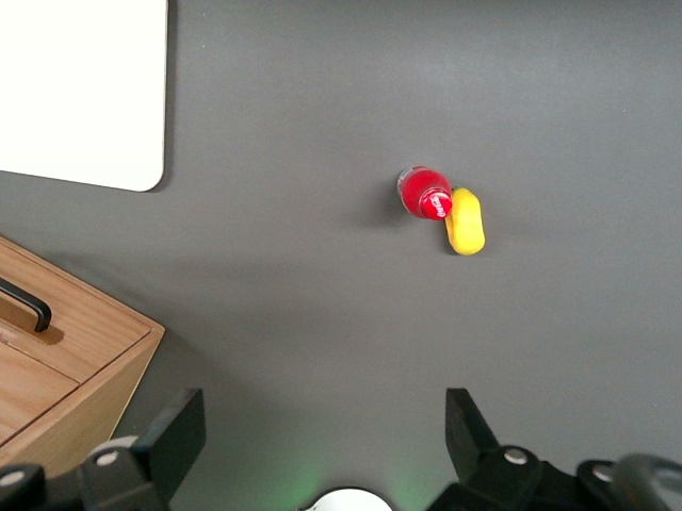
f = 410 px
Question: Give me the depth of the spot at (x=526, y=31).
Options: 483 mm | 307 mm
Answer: 483 mm

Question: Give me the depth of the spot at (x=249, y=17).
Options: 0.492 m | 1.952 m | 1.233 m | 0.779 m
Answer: 0.492 m

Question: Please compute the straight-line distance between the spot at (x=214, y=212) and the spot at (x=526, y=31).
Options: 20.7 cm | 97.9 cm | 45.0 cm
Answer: 45.0 cm

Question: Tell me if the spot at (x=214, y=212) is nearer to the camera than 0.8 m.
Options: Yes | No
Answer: Yes

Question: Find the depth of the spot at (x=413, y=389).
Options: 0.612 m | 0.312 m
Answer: 0.612 m

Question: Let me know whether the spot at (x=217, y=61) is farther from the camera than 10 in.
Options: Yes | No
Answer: Yes

